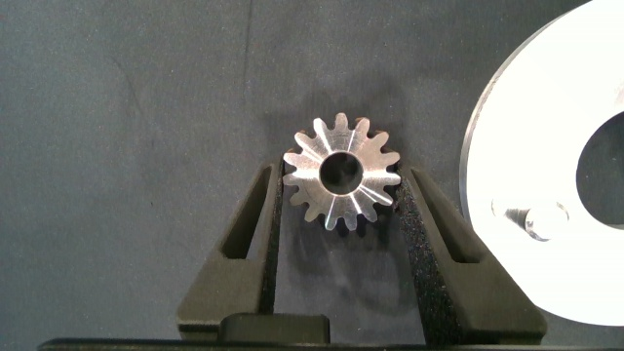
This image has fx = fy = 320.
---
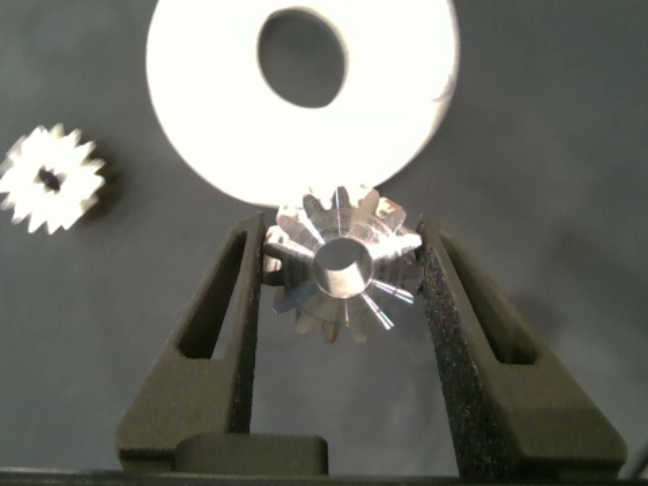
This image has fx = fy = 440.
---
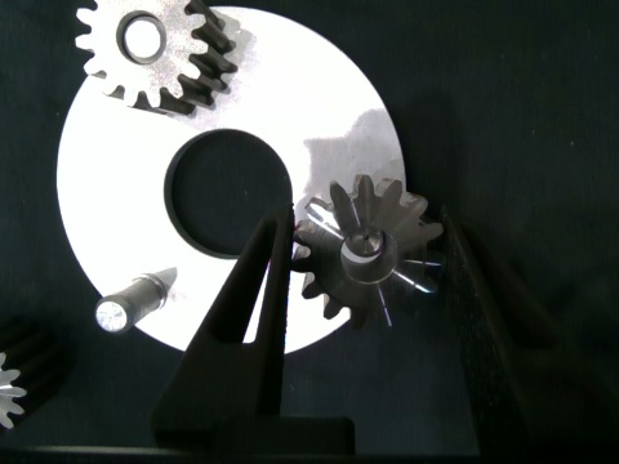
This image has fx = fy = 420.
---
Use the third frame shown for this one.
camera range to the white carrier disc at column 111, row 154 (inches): 6
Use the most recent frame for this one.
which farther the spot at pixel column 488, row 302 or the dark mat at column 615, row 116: dark mat at column 615, row 116
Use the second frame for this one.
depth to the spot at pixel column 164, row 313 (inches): 9
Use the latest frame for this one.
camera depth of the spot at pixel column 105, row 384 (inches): 8
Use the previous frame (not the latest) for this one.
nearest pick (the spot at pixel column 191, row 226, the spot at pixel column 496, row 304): spot at pixel column 496, row 304
